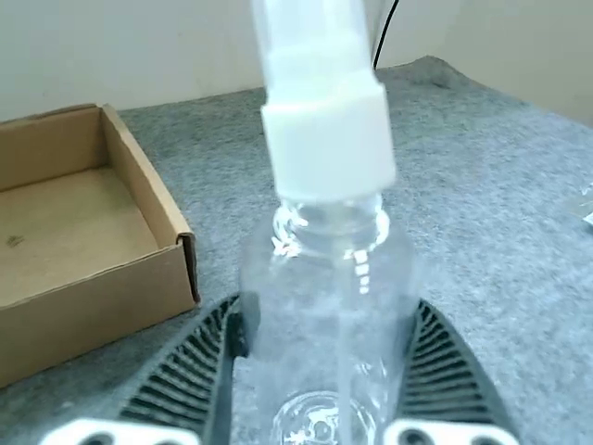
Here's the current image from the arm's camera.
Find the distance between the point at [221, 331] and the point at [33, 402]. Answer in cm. 10
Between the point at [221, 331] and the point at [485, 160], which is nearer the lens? point at [221, 331]
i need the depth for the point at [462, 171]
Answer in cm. 29
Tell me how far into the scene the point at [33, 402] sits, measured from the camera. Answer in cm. 15
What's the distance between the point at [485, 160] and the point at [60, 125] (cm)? 29
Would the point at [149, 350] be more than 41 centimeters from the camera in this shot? No.
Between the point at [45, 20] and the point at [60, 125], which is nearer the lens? point at [60, 125]
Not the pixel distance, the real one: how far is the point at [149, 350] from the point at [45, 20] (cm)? 27
